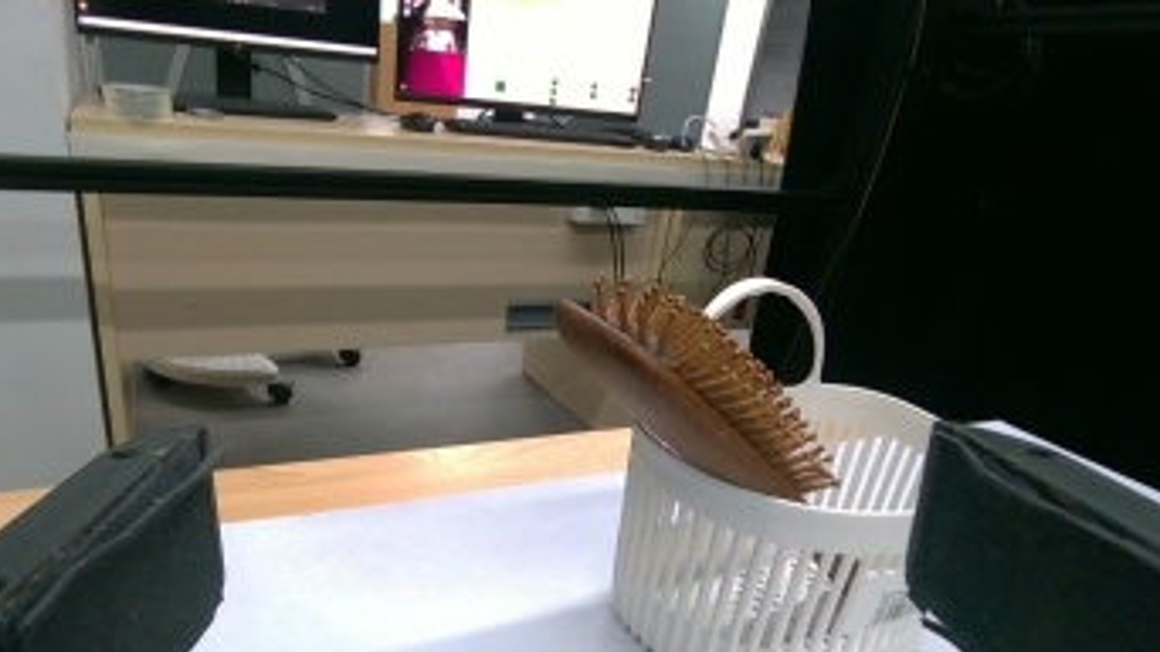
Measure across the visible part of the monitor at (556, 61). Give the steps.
Physical size ≈ 60.8 cm
Opposite edges: (398, 61), (646, 61)
Apparent size = 646 − 398 = 248 px
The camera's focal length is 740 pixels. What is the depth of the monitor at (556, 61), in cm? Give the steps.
Depth = focal length × physical size ÷ apparent size = 740 × 60.8 ÷ 248 = 181.4 cm
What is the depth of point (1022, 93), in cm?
129.7
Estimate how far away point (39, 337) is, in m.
1.242
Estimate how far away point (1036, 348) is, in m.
1.346
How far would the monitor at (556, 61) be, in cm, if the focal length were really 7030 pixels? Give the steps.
Depth = focal length × physical size ÷ apparent size = 7030 × 60.8 ÷ 248 = 1723.5 cm
